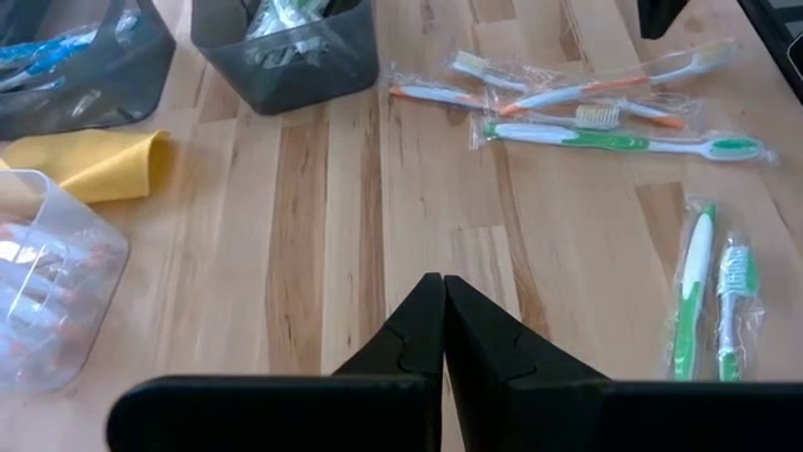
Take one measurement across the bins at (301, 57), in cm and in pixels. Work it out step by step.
Actual size ≈ 13.1 cm
Opposite edges: (206, 57), (377, 57)
Size in the image = 377 − 206 = 171 px
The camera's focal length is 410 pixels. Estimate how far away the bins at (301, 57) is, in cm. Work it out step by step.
Depth = focal length × actual size / size in the image = 410 × 13.1 / 171 = 31.4 cm
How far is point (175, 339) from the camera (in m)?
0.291
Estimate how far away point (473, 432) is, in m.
0.076
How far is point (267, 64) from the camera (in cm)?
31.6
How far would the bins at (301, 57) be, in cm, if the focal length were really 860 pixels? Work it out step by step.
Depth = focal length × actual size / size in the image = 860 × 13.1 / 171 = 65.9 cm
